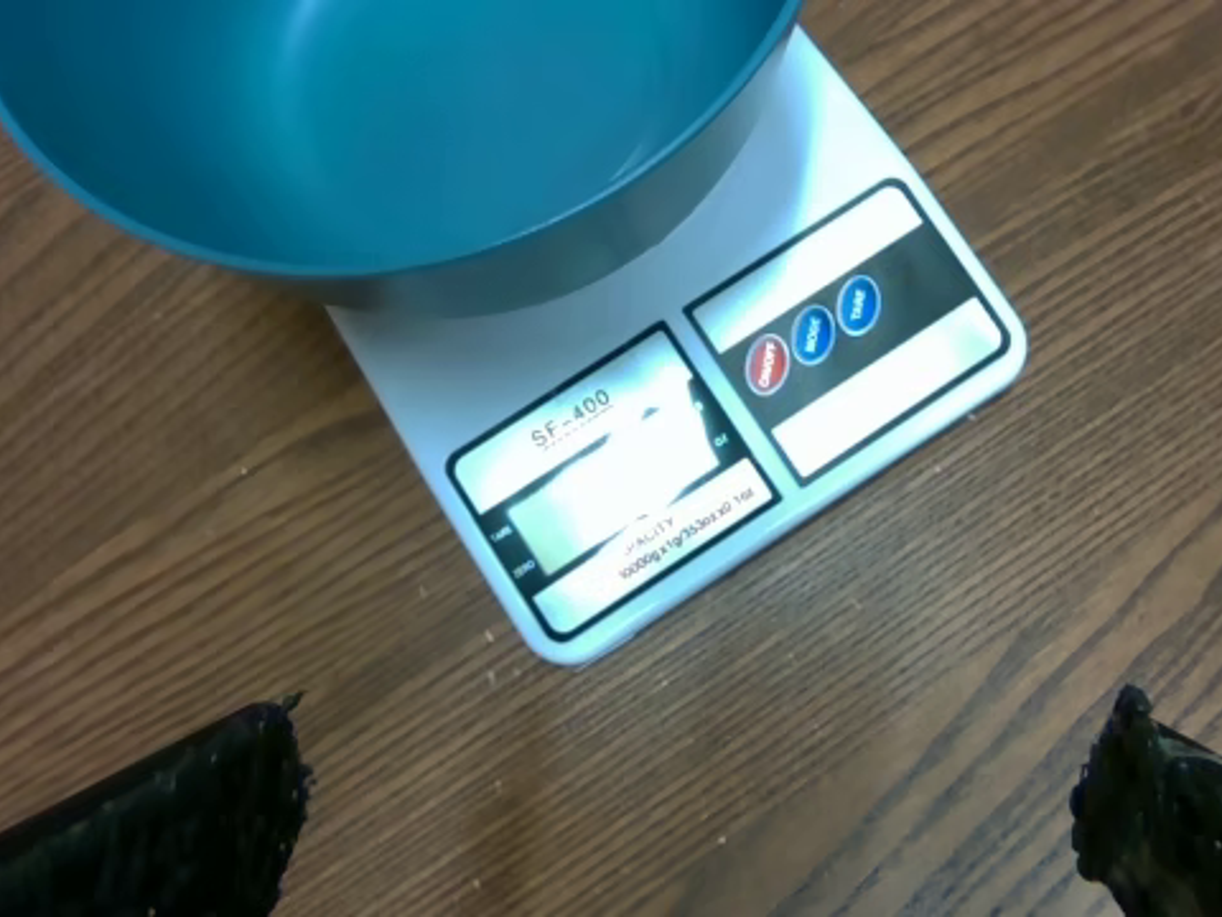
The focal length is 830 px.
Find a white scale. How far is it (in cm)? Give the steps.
Location: (640, 421)
Opposite edges: (438, 501), (930, 193)
Span in the image = sqrt((930 - 438)^2 + (501 - 193)^2) = 580 px
Real span ≈ 15.2 cm
Distance from the camera = focal length * real span / span in the image = 830 * 15.2 / 580 = 21.8 cm
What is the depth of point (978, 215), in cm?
23.9
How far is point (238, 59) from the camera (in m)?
0.206
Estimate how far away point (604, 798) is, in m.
0.212
